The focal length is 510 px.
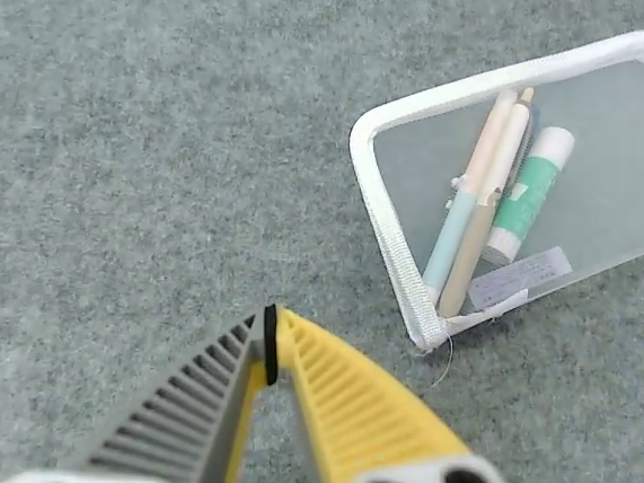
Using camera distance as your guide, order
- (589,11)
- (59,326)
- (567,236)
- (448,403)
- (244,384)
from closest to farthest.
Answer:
(244,384), (59,326), (448,403), (567,236), (589,11)

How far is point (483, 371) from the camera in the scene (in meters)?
0.269

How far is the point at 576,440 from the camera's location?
0.271 m

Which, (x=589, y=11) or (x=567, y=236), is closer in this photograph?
(x=567, y=236)

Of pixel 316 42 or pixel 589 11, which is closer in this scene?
pixel 316 42

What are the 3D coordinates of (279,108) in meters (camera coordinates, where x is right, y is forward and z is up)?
(-0.023, 0.273, 0.071)

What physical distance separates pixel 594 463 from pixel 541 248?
113 millimetres

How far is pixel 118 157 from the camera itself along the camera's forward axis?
25.2 cm

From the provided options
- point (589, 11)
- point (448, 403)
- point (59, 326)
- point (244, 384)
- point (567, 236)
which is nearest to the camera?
point (244, 384)

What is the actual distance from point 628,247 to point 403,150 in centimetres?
14.0

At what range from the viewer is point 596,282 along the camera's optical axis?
291mm

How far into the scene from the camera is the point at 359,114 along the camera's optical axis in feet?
0.925

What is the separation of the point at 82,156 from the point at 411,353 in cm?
19.1

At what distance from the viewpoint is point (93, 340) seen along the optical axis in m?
0.234

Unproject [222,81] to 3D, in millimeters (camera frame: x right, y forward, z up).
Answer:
(-53, 270, 84)

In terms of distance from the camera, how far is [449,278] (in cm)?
26.0

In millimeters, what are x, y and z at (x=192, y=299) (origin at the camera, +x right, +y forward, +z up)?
(-63, 246, -28)

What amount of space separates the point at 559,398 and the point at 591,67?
7.68 inches

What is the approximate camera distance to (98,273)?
240 millimetres

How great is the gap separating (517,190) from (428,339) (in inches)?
3.81

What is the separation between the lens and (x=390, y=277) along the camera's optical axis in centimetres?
26.4

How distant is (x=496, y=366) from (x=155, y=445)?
22.3cm
